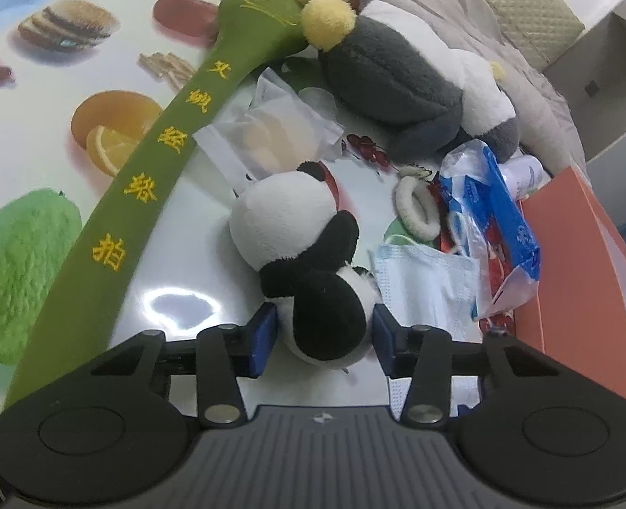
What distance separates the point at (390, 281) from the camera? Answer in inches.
Estimated at 9.4 in.
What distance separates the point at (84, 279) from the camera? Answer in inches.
Estimated at 4.7 in.
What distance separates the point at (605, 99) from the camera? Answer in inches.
Estimated at 54.0 in.
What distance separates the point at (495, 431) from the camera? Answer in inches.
Estimated at 2.0 in.
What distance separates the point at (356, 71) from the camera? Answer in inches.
Estimated at 9.7 in.
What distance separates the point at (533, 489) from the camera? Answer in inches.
Estimated at 1.4 in.
